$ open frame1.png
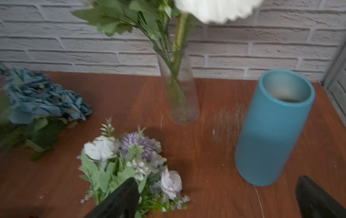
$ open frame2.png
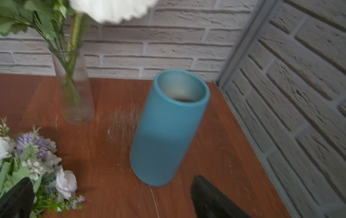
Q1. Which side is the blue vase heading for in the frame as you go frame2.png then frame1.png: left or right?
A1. right

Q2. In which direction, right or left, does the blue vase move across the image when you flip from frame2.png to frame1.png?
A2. right

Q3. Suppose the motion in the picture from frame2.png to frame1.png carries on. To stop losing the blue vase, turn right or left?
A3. right

